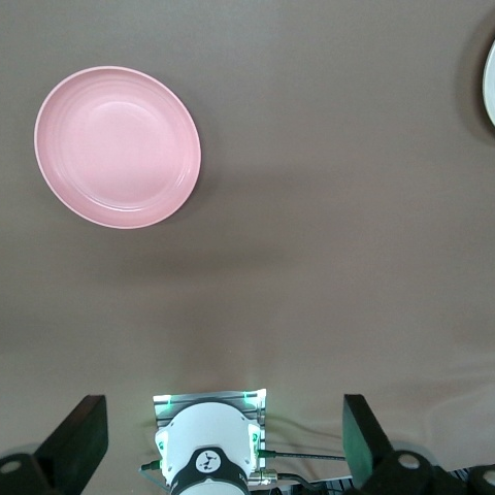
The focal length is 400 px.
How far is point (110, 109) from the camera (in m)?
0.491
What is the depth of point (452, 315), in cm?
68.8
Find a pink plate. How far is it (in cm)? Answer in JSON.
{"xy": [118, 146], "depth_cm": 51.0}
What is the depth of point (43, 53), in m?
0.462
